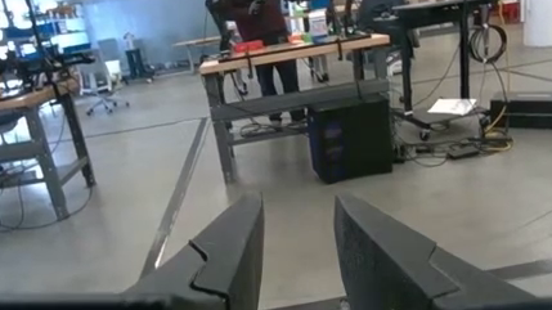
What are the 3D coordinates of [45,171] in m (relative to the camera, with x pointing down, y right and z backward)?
(0.106, -1.470, -2.597)

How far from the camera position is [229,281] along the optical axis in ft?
0.21

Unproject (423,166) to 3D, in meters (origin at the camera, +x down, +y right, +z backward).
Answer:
(0.064, 0.847, -2.425)

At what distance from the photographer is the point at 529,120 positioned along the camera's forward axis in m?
2.65

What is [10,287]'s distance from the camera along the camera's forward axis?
1983 mm

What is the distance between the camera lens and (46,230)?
2.51 m

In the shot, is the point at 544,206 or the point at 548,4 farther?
the point at 548,4

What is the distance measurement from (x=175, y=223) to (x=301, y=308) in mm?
1047

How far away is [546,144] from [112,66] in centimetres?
434.9

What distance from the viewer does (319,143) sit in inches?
95.73

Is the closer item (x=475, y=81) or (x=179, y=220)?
(x=179, y=220)

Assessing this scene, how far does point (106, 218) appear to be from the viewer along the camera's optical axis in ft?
8.35

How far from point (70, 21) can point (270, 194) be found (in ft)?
11.83

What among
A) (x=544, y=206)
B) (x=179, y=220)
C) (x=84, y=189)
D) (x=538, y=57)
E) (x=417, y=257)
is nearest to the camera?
(x=417, y=257)

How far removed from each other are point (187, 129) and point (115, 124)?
948 millimetres

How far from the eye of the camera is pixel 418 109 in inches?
116.74

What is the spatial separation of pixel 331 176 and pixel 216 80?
0.94 metres

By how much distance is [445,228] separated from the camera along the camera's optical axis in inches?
72.55

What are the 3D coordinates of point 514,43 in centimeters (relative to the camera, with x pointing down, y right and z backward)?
(-124.7, 264.0, -463.6)

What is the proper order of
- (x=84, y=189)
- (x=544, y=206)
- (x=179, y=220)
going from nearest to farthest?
1. (x=544, y=206)
2. (x=179, y=220)
3. (x=84, y=189)

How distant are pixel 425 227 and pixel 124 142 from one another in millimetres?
2983

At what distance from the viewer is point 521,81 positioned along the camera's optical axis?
11.360 feet

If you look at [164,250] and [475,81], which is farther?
[475,81]
